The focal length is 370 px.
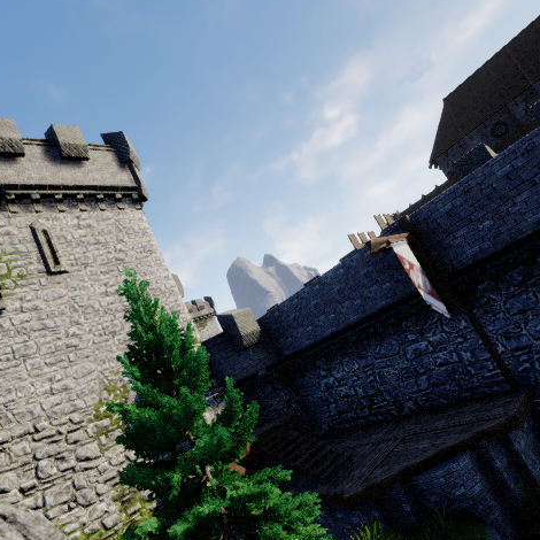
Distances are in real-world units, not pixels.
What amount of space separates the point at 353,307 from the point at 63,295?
1249 centimetres

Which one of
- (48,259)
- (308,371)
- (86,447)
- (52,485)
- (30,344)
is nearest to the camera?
(52,485)

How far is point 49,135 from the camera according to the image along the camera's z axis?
18.7 metres

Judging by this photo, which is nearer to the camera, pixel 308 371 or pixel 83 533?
pixel 83 533

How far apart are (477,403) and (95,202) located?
62.2 ft

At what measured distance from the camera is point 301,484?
12889mm

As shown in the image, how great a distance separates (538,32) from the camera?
35805 mm

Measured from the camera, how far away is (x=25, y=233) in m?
15.6

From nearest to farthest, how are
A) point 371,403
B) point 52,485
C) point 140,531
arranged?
point 140,531
point 52,485
point 371,403

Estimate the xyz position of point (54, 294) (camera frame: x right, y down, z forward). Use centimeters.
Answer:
(-917, 109, 1499)

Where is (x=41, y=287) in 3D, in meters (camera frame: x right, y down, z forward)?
(-9.60, 0.79, 14.81)

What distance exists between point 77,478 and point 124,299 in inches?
307

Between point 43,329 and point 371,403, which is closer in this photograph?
point 43,329

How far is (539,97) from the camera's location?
34.4 metres

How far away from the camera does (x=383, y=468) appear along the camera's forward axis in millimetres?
11148

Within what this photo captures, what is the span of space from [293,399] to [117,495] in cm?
974

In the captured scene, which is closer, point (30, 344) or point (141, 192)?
point (30, 344)

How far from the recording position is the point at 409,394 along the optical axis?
606 inches

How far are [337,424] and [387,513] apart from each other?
7534mm

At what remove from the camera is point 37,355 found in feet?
43.9

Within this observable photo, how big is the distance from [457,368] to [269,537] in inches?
422

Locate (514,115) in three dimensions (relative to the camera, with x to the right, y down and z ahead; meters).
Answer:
(21.47, -13.42, 35.66)

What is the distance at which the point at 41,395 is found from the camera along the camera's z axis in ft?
41.9
